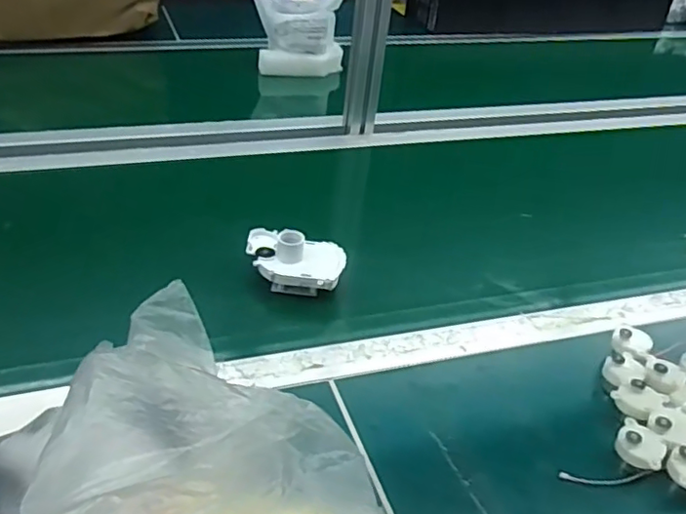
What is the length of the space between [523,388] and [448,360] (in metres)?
0.067

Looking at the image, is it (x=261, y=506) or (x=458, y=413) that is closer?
(x=261, y=506)

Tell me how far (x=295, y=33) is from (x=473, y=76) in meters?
0.690

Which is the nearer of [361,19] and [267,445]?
[267,445]

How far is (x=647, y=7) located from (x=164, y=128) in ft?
4.223

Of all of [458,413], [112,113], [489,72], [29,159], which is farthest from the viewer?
[489,72]

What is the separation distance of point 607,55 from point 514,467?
155.7 cm

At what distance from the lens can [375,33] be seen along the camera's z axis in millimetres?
857

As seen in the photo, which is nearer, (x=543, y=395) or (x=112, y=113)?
(x=543, y=395)

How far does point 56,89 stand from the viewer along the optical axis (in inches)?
46.11

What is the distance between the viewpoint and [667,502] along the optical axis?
0.457 m

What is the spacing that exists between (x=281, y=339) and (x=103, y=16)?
0.873m

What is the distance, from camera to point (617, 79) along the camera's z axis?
1.755 m

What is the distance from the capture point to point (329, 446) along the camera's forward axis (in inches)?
12.43

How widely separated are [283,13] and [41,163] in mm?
554

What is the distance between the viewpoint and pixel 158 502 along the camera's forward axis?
0.758 feet

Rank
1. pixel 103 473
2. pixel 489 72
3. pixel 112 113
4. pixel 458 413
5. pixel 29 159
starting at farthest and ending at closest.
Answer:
1. pixel 489 72
2. pixel 112 113
3. pixel 29 159
4. pixel 458 413
5. pixel 103 473

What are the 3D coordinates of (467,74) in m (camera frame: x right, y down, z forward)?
(0.327, -0.487, 1.639)

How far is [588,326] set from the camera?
0.610 m

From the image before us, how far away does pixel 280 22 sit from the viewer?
110.4cm

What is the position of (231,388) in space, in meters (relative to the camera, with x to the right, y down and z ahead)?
(-0.059, 0.068, 0.306)

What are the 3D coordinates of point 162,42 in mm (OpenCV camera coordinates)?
(-398, -469, 1282)

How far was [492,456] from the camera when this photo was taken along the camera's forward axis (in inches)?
18.54
